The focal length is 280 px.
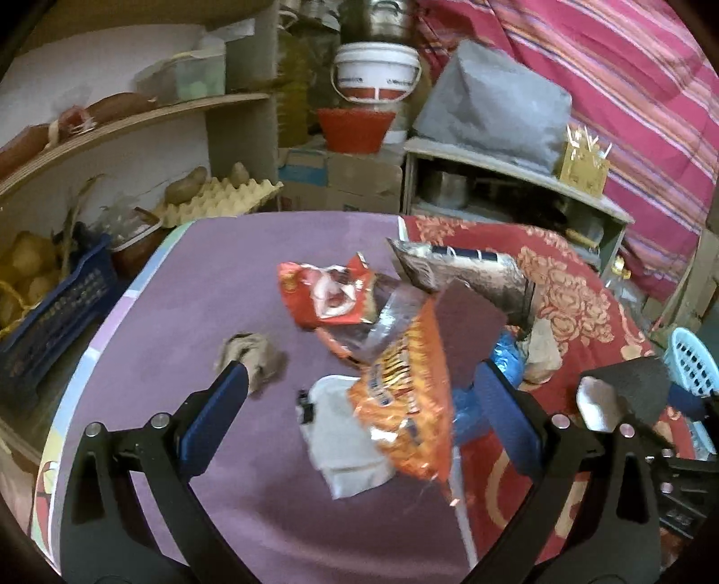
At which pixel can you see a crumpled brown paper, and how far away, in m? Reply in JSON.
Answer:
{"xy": [259, 360], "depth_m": 0.181}

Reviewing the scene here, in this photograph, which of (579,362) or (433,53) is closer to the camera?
(579,362)

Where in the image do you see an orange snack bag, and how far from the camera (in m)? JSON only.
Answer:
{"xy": [405, 404], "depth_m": 0.129}

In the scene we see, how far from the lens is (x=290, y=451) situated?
0.516 ft

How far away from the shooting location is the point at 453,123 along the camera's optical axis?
30.05 inches

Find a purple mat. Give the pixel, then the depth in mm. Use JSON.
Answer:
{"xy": [189, 288], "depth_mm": 279}

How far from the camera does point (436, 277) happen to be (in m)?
0.198

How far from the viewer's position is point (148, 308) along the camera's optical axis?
0.817 feet

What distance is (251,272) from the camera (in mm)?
306

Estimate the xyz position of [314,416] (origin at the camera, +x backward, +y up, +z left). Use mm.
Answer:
(-157, -81, 28)

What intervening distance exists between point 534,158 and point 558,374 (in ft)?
2.357

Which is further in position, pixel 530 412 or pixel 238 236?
pixel 238 236

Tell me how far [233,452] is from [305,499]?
0.059 meters

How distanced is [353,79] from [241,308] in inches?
33.50

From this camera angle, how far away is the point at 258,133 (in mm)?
639

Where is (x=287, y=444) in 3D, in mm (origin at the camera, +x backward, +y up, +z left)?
(-161, -107, 49)

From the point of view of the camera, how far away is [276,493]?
0.132 metres

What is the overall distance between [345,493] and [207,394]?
0.370 feet

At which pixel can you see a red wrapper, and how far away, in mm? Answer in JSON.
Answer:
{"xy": [324, 297], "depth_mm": 203}

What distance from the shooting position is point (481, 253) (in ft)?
0.554
